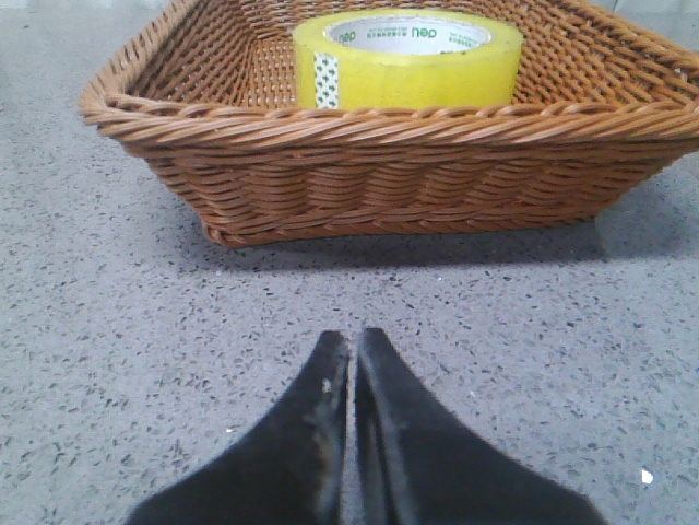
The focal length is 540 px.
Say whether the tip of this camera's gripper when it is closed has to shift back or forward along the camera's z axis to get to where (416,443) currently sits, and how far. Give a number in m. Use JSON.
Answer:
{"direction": "back", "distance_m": 0.048}

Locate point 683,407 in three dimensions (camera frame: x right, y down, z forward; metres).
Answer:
(0.100, 0.050, 0.163)

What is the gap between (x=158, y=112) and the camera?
17.0 cm

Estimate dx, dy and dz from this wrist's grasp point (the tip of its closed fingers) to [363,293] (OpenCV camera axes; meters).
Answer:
(0.005, -0.013, 0.089)

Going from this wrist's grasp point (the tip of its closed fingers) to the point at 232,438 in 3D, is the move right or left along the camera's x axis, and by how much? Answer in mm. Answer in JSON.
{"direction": "left", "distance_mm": 33}

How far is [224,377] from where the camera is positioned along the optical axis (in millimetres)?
171

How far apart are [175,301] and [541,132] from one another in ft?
0.46

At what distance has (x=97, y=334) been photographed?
0.19m

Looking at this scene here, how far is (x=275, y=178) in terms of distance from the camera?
0.619 ft

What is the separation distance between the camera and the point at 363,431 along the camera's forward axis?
0.317 feet

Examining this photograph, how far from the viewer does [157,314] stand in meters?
0.19

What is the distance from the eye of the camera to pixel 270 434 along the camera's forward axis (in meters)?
0.07

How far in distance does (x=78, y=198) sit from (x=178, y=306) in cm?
10.2

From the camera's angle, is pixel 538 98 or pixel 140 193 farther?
pixel 538 98

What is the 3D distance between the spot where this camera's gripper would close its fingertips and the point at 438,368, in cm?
6.6

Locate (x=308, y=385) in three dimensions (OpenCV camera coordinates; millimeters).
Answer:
(-7, 23, 86)

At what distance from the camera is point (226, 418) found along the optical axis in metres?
0.16

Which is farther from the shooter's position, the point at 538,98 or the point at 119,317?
the point at 538,98

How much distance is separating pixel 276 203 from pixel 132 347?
70 millimetres

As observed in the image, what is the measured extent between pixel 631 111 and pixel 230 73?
24.2 cm

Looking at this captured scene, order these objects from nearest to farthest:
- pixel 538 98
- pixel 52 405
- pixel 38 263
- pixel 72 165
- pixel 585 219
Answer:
pixel 52 405 < pixel 38 263 < pixel 585 219 < pixel 72 165 < pixel 538 98

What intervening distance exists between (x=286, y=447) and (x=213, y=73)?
28.0 cm

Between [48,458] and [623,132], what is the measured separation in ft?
0.64

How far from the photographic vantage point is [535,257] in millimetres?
224

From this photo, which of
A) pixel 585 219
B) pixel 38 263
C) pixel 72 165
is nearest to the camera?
pixel 38 263

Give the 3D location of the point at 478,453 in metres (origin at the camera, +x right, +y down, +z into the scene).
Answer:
(0.016, 0.026, 0.066)
